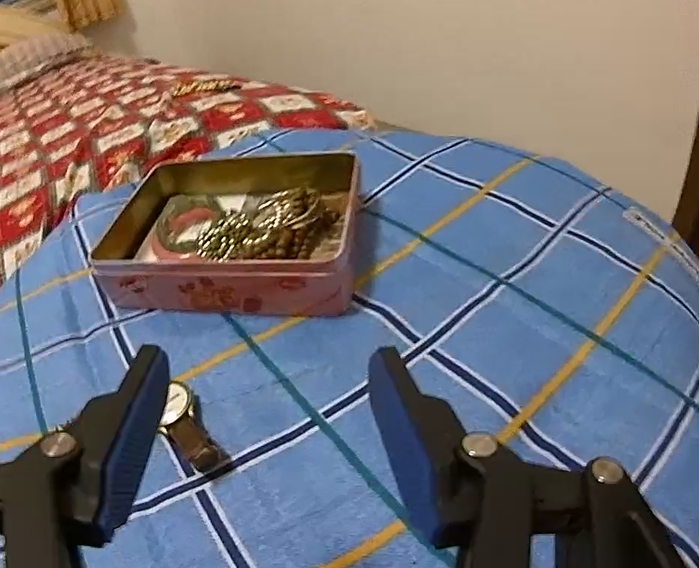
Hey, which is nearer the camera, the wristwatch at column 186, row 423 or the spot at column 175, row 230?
The nearer one is the wristwatch at column 186, row 423.
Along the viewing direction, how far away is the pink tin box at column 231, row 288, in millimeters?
Around 302 millimeters.
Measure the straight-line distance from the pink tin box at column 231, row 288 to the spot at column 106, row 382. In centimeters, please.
I get 10.9 centimeters.
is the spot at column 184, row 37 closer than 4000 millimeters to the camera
yes
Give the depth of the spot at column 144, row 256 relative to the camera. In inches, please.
I'd say 14.5 inches.
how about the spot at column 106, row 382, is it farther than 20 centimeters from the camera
yes
